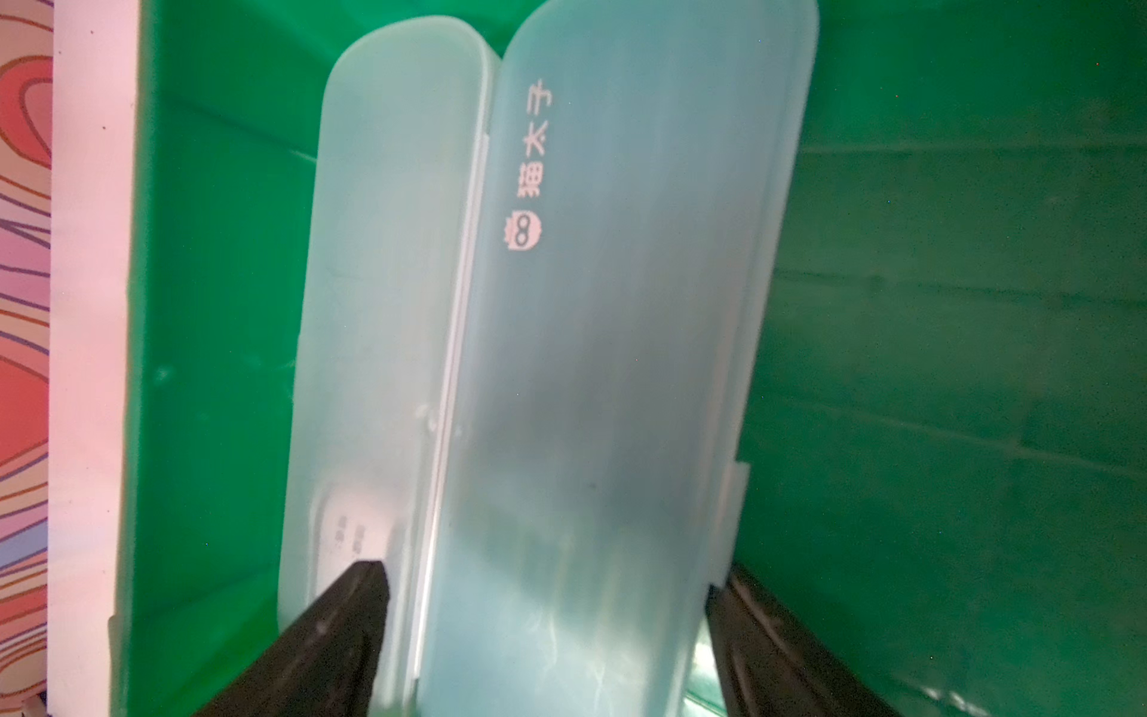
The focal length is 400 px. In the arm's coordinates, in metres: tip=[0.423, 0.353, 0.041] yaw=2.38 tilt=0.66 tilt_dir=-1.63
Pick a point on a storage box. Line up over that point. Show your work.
Storage box: pixel (932, 311)
Where the gripper would land: (583, 565)
Error right in the image: about 0.074 m
Error up in the image: about 0.060 m
Image right, in the arm's axes = (cos(yaw), sin(yaw)) = (cos(2.38), sin(2.38)) = (-0.724, 0.690)
Image up, in the arm's axes = (-sin(yaw), cos(yaw)) = (-0.690, -0.724)
Move = error right * image right + error up * image up = 0.074 * (-0.724, 0.690) + 0.060 * (-0.690, -0.724) = (-0.095, 0.008) m
Target = tip + move = (0.423, 0.353) + (-0.095, 0.008) = (0.328, 0.361) m
Length of the move = sqrt((-0.095)^2 + 0.008^2) = 0.095 m
Lined up to begin with (within 0.02 m)? 0.095 >= 0.02, so no
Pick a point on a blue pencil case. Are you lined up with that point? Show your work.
Blue pencil case: pixel (621, 311)
Where the gripper would land: (583, 565)
Error right in the image: about 0.010 m
Error up in the image: about 0.062 m
Image right, in the arm's axes = (cos(yaw), sin(yaw)) = (cos(2.38), sin(2.38)) = (-0.724, 0.690)
Image up, in the arm's axes = (-sin(yaw), cos(yaw)) = (-0.690, -0.724)
Move = error right * image right + error up * image up = 0.010 * (-0.724, 0.690) + 0.062 * (-0.690, -0.724) = (-0.050, -0.038) m
Target = tip + move = (0.423, 0.353) + (-0.050, -0.038) = (0.373, 0.315) m
Length of the move = sqrt((-0.050)^2 + (-0.038)^2) = 0.063 m
Lined up (within 0.02 m)? 0.063 >= 0.02, so no
